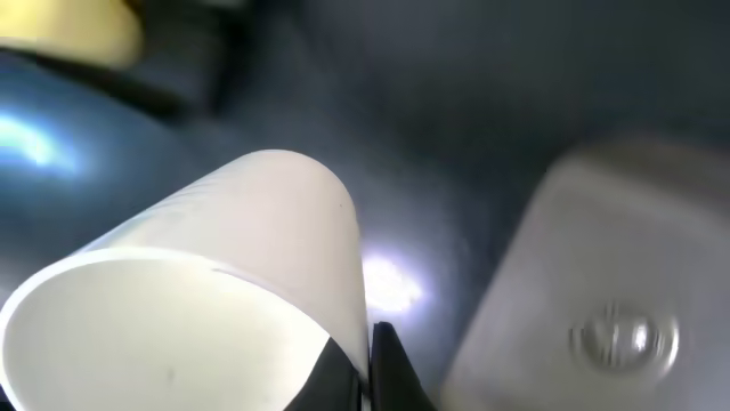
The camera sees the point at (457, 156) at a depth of 0.290 m.
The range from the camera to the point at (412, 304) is 0.311 m.
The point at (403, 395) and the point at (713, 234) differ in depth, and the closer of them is the point at (403, 395).
